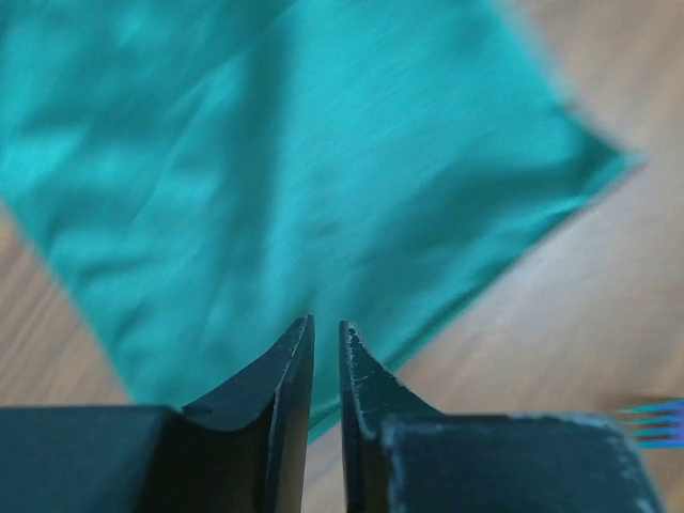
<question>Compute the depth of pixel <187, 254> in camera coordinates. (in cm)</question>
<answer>20.0 centimeters</answer>
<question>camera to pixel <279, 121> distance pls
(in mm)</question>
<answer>198 millimeters</answer>
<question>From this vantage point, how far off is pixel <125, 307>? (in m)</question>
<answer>0.200 meters</answer>
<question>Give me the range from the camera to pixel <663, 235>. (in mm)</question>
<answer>201 millimeters</answer>
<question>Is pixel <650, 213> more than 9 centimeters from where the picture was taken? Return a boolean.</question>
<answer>true</answer>
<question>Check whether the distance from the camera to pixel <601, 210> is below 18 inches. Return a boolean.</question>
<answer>true</answer>
